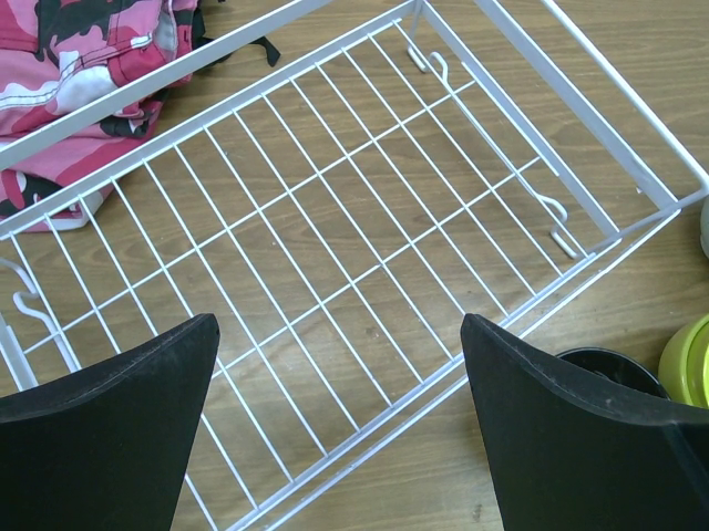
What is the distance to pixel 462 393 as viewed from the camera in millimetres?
335

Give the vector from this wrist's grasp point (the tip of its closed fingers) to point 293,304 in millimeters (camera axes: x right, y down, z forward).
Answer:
(-45, 8, 197)

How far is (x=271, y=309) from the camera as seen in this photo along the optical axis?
0.344 metres

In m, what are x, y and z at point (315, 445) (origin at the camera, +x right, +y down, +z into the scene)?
(-0.031, 0.129, 0.318)

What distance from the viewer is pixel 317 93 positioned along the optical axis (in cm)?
40.0

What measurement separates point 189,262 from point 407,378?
0.197 m

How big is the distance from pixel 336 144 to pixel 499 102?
141 mm

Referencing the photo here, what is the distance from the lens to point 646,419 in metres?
0.061

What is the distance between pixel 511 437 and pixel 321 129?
0.339 m

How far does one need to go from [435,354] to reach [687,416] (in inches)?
11.13

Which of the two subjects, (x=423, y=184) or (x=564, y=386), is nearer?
(x=564, y=386)

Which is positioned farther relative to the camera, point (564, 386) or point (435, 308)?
point (435, 308)

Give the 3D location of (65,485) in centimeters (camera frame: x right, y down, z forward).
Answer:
(-5.0, 3.7, 7.3)

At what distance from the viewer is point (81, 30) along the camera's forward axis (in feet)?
1.117

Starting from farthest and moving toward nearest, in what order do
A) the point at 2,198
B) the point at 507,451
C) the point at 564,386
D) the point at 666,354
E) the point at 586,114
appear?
the point at 2,198, the point at 666,354, the point at 586,114, the point at 507,451, the point at 564,386

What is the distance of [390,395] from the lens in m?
0.332

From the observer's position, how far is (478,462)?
1.055ft

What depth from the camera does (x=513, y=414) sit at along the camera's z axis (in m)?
0.102

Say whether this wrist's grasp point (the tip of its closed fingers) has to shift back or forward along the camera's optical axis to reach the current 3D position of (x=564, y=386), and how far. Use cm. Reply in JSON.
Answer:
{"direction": "back", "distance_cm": 6.5}

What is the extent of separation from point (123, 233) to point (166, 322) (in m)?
0.085

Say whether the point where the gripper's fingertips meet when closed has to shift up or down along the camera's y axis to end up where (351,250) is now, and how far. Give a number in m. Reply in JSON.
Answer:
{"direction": "up", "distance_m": 0.035}

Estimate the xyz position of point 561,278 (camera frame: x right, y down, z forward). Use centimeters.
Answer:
(16.5, 0.6, 35.0)

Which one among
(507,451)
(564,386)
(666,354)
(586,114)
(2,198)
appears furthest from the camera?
(2,198)

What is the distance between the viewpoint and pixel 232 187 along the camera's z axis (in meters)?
0.371

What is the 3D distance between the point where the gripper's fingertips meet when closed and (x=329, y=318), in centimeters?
19.5

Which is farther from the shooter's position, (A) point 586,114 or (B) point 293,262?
(B) point 293,262

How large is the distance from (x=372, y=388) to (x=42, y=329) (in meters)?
0.258
